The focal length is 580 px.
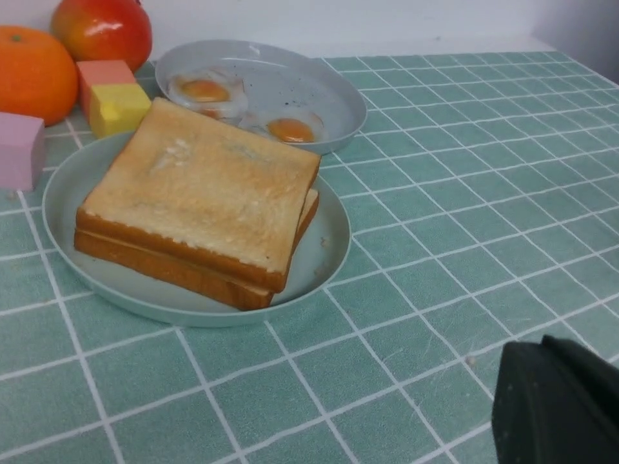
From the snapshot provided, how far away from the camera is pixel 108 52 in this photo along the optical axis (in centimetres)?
46.3

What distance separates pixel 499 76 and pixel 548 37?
0.138 m

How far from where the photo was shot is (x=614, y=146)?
2.276 feet

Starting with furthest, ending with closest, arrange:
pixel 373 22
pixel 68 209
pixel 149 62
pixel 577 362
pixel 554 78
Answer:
1. pixel 554 78
2. pixel 373 22
3. pixel 149 62
4. pixel 68 209
5. pixel 577 362

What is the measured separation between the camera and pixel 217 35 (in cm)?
58.3

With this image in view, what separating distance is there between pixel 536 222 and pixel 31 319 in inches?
16.29

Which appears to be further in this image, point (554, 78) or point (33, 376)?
point (554, 78)

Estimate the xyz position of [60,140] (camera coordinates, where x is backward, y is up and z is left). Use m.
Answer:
(-0.424, 0.066, 0.179)

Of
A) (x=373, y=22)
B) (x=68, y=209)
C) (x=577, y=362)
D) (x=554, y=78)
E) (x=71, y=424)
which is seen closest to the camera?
(x=577, y=362)

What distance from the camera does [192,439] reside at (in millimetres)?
273

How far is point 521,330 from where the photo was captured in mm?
398

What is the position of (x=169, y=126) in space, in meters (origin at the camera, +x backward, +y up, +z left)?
(-0.375, 0.067, 0.089)

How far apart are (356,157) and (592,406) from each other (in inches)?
17.85

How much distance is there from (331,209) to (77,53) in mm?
231

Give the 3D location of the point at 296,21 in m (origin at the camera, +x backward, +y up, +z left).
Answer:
(-0.619, 0.222, 0.014)

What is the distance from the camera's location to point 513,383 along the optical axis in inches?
4.12

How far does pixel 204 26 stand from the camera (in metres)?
0.568

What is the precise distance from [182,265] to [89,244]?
0.055m

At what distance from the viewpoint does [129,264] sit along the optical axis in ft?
1.115

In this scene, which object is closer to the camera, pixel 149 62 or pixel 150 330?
pixel 150 330

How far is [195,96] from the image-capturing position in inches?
19.53

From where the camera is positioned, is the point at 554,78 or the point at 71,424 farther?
the point at 554,78

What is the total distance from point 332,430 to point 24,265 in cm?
19.5
